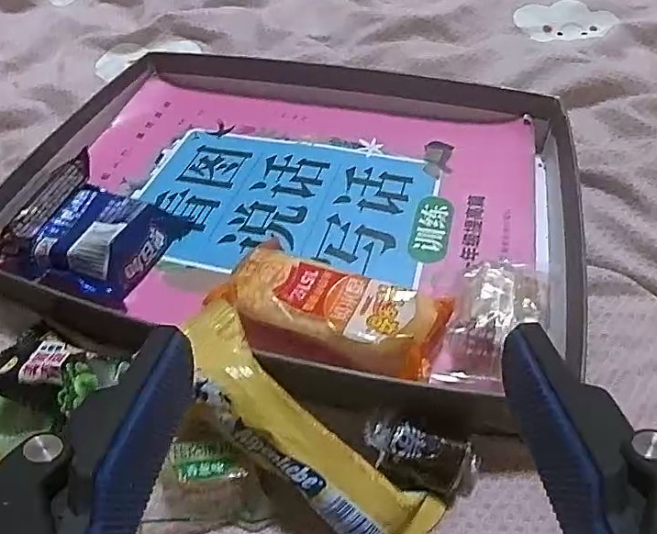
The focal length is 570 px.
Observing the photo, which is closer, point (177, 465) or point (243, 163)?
point (177, 465)

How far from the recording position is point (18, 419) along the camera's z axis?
8.38 inches

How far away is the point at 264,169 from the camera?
1.083ft

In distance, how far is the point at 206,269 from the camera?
0.906 ft

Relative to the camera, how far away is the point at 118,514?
0.252 ft

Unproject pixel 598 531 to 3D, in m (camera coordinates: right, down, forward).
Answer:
(0.037, 0.039, 0.068)

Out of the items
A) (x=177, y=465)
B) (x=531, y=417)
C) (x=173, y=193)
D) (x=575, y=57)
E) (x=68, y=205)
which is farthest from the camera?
(x=575, y=57)

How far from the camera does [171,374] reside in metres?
0.104

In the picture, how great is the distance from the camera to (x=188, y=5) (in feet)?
1.585

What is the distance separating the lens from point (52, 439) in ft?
0.259

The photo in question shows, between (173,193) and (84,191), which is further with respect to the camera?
(173,193)

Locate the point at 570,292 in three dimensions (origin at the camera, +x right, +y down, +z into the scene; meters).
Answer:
(0.107, 0.014, 0.235)

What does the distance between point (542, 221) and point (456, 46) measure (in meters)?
0.208

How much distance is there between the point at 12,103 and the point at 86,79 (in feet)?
0.206

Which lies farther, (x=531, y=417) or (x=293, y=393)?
(x=293, y=393)

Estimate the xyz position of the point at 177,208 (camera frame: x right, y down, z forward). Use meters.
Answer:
(-0.085, -0.031, 0.309)

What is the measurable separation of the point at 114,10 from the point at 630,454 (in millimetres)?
584

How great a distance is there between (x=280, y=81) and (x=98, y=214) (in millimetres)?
173

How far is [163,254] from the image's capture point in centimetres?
28.3

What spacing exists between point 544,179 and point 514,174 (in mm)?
18

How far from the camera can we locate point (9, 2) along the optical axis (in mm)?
524

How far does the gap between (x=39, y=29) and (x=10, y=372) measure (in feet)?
1.399

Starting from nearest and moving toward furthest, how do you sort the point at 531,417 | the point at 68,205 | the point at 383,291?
the point at 531,417 < the point at 383,291 < the point at 68,205
